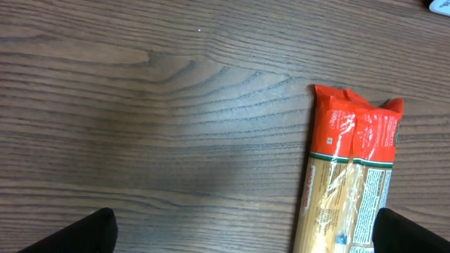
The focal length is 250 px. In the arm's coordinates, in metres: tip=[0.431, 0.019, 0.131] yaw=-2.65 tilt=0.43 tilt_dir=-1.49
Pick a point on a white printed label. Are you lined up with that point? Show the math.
White printed label: pixel (309, 179)
Where the gripper would land: (213, 162)
Gap right in the picture ≈ 0.090 m
Gap up in the picture ≈ -0.016 m
Picture right, in the arm's axes = (cos(yaw), sin(yaw)) = (cos(-2.65), sin(-2.65)) = (-0.882, -0.472)
Picture up, in the arm's axes = (-sin(yaw), cos(yaw)) = (0.472, -0.882)
Move = gap right * picture right + gap up * picture up = 0.090 * (-0.882, -0.472) + (-0.016) * (0.472, -0.882) = (-0.087, -0.028) m
Goal = tip + move = (0.431, 0.019) + (-0.087, -0.028) = (0.344, -0.009) m
Distance to move = sqrt((-0.087)^2 + (-0.028)^2) = 0.091 m
Lined up (within 0.02 m)? 0.091 >= 0.02, so no
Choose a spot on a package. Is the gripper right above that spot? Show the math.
Package: pixel (353, 149)
Where the gripper would land: (213, 162)
Gap right in the picture ≈ 0.124 m
Gap up in the picture ≈ 0.014 m
Picture right, in the arm's axes = (cos(yaw), sin(yaw)) = (cos(-2.65), sin(-2.65)) = (-0.882, -0.472)
Picture up, in the arm's axes = (-sin(yaw), cos(yaw)) = (0.472, -0.882)
Move = gap right * picture right + gap up * picture up = 0.124 * (-0.882, -0.472) + 0.014 * (0.472, -0.882) = (-0.103, -0.071) m
Goal = tip + move = (0.431, 0.019) + (-0.103, -0.071) = (0.328, -0.052) m
Distance to move = sqrt((-0.103)^2 + (-0.071)^2) = 0.125 m
Lined up (within 0.02 m)? 0.125 >= 0.02, so no
